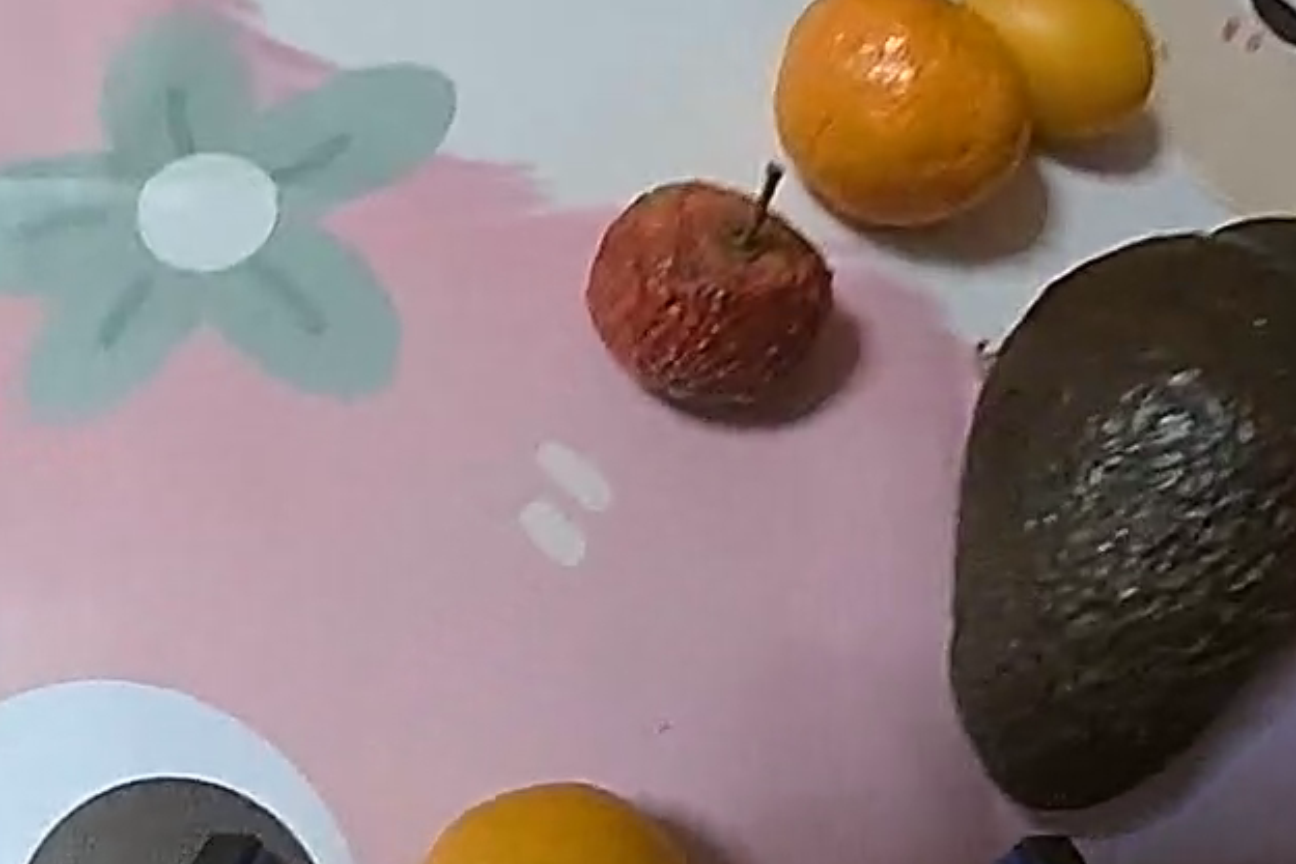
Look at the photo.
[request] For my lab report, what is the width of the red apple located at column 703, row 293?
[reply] 0.030 metres.
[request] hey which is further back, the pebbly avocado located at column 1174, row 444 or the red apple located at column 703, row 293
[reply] The red apple.
